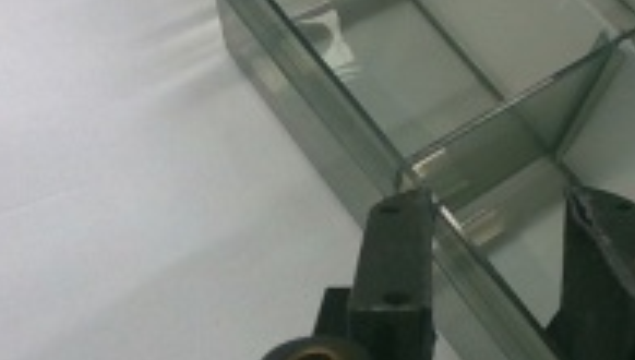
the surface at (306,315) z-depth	138 millimeters
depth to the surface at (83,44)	168 millimeters
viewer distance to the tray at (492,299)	88 millimeters
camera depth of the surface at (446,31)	167 millimeters
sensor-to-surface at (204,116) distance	160 millimeters
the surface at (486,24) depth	153 millimeters
